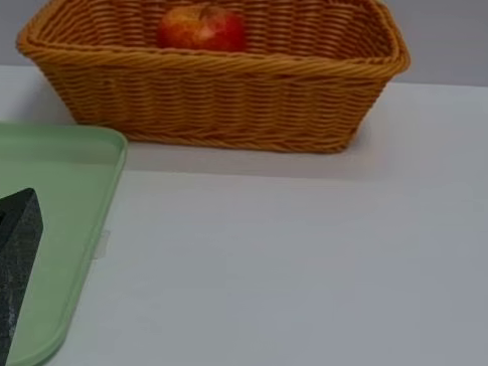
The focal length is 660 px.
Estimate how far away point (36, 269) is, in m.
0.39
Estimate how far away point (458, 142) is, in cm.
55.1
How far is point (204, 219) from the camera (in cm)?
44.1
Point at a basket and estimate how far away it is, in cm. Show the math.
Pixel: (282, 96)
Edges: (28, 57), (391, 76)
Apparent size = sqrt((391 - 28)^2 + (76 - 57)^2) = 363 px
Actual size: about 25.5 cm
Depth = focal length * actual size / apparent size = 660 * 25.5 / 363 = 46.4 cm
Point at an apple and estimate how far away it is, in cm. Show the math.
Pixel: (197, 25)
Edges: (158, 27), (244, 27)
Apparent size = 244 - 158 = 86 px
Actual size: about 7.2 cm
Depth = focal length * actual size / apparent size = 660 * 7.2 / 86 = 55.3 cm
